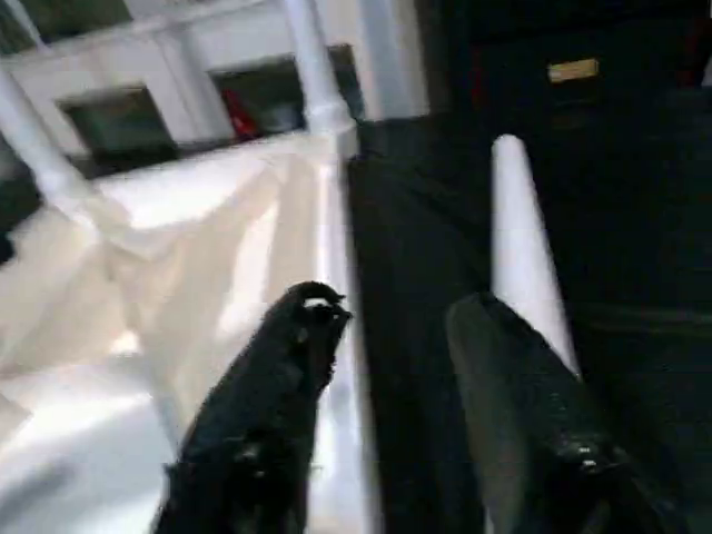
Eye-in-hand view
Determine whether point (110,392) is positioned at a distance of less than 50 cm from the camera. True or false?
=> true
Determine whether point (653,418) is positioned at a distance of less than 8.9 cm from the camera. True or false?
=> false
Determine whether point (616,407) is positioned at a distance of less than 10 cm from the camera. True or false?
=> false
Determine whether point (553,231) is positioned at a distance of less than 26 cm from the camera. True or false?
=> false
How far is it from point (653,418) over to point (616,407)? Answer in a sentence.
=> A straight line from point (653,418) to point (616,407) would be 1.5 cm long.
